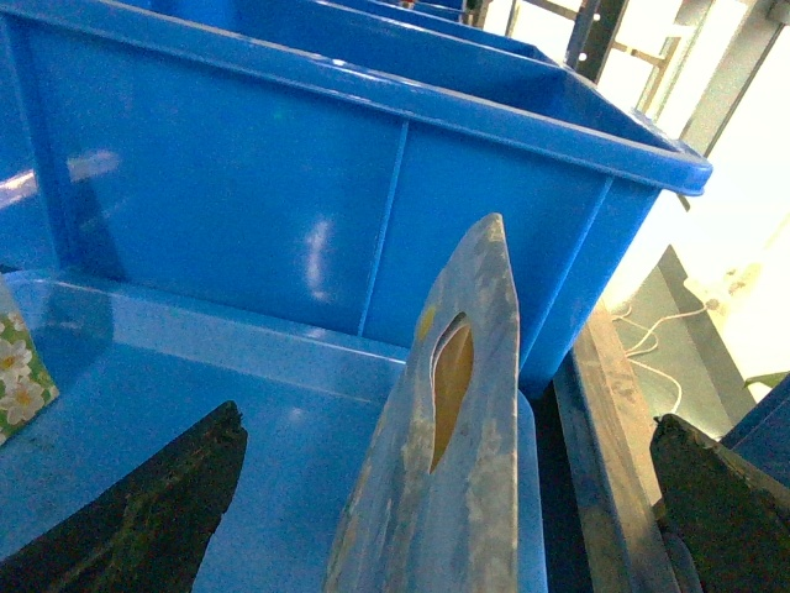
* **camera range to the deep blue bin near (212, 166):** 0.255 m
* **claw tip to the flower gift bag near (428, 521) distance:** 0.022 m
* **lateral gap to the deep blue bin near (212, 166):** Left by 0.110 m
